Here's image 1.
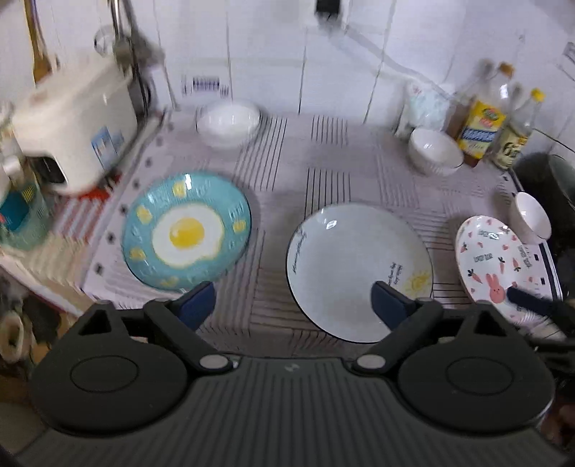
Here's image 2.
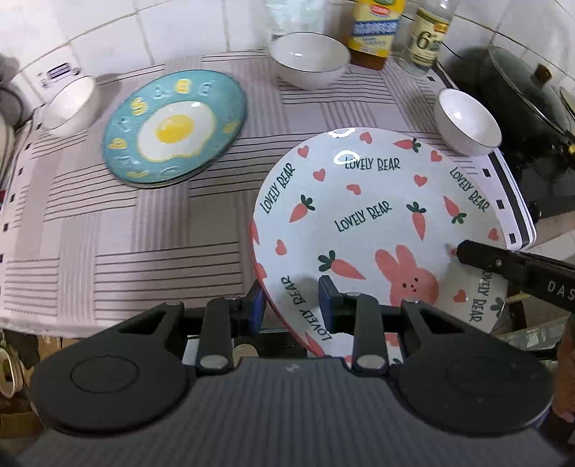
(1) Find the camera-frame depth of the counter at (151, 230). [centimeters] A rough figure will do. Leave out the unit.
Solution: 28
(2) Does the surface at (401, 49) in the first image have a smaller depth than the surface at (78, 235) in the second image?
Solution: Nope
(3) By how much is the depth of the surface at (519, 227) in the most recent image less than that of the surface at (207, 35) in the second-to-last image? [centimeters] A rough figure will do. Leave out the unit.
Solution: 11
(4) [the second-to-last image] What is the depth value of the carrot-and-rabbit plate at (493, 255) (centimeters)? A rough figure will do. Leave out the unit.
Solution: 38
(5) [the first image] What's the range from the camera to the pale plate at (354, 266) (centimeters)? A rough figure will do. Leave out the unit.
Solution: 36
